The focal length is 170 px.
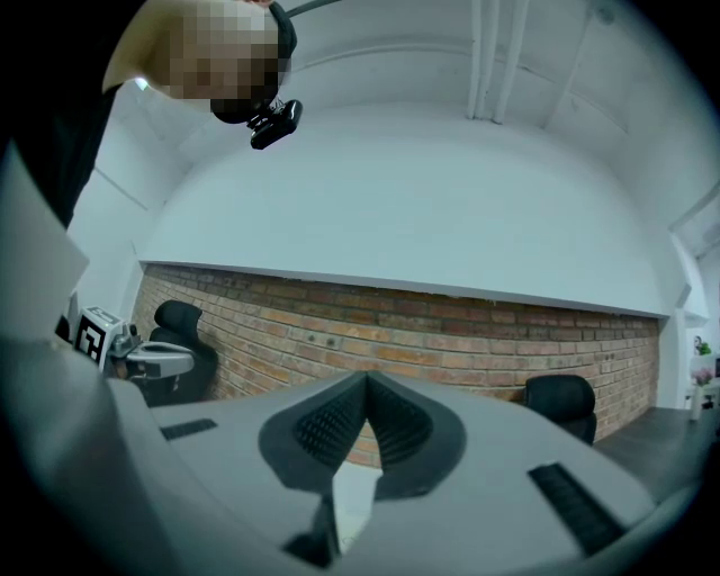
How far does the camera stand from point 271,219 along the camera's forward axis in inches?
28.62

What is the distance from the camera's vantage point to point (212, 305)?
32.16 inches

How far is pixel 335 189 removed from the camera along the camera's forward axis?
28.06 inches

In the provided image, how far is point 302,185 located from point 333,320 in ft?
2.31

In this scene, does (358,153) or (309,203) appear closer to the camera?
(309,203)

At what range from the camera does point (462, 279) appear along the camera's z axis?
0.48 m

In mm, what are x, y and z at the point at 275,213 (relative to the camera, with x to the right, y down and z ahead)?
(-437, -361, 739)

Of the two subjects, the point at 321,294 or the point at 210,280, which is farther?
the point at 210,280

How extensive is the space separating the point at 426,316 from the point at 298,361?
0.54 meters

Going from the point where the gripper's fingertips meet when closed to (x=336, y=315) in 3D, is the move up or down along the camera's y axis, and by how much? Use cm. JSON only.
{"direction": "down", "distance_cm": 6.5}

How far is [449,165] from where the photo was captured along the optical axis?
2.170ft

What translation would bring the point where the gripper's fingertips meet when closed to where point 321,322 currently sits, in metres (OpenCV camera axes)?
(-0.166, 0.095, 0.560)

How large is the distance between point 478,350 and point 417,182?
72.1 centimetres

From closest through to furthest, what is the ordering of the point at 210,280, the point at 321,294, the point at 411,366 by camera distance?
the point at 411,366
the point at 321,294
the point at 210,280

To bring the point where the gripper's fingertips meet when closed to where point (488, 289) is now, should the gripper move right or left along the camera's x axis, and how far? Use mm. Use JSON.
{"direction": "right", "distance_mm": 399}

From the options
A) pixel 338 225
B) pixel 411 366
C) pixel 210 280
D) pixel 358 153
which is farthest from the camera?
pixel 210 280

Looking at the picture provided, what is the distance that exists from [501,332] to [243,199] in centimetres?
150.2

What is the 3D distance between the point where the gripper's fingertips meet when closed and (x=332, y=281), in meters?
0.55

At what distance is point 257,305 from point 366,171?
2.774 feet

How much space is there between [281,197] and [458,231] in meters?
0.85

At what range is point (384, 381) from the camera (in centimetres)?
9.3

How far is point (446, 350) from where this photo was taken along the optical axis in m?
0.55

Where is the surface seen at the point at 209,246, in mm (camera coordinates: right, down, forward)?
(-913, -233, 783)

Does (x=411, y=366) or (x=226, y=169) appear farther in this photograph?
(x=226, y=169)

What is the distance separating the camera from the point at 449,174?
640 millimetres

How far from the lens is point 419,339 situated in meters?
0.58

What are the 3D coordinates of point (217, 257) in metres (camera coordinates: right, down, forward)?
(-0.784, -0.156, 0.734)
